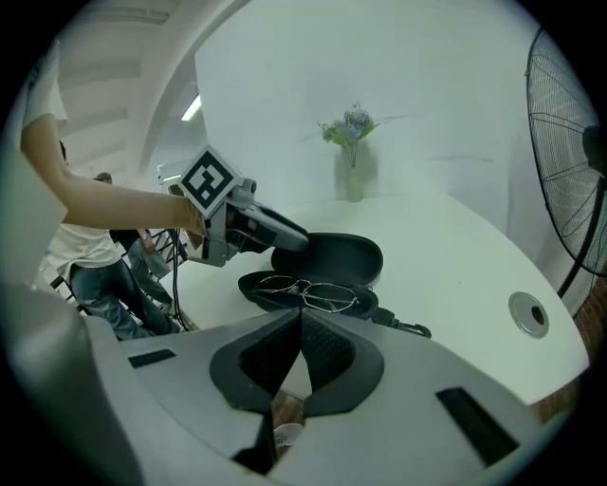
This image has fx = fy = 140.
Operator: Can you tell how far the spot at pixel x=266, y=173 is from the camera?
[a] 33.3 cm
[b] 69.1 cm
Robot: [b]
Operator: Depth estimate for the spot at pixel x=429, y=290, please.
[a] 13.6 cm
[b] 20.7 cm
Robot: [a]
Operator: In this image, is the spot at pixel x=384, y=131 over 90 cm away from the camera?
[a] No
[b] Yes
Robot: [a]
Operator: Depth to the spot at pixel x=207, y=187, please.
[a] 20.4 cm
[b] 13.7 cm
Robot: [b]
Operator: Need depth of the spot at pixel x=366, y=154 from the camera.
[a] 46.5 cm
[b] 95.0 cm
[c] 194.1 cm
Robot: [a]
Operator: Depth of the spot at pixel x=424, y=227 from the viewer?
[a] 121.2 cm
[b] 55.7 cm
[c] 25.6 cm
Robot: [c]
